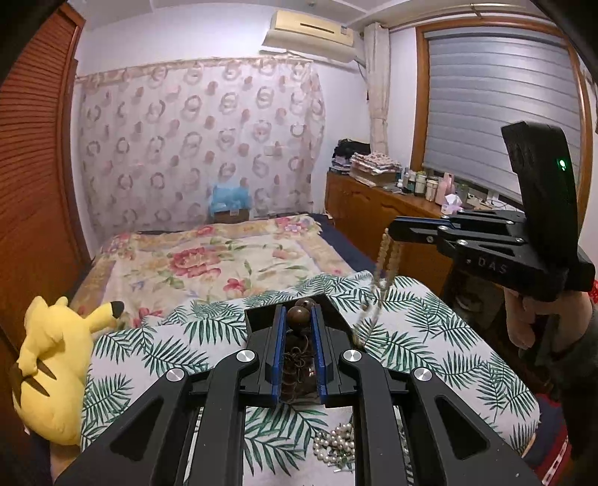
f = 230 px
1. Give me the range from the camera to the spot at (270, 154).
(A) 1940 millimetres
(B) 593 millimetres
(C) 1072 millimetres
A
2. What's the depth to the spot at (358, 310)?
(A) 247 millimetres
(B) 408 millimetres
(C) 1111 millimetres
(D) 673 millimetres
B
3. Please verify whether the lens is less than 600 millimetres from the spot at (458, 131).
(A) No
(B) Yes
A
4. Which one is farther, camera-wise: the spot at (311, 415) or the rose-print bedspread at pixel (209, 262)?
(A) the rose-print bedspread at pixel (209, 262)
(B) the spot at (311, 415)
A
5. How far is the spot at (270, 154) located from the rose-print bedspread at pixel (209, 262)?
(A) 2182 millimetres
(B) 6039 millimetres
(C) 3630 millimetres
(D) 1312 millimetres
D
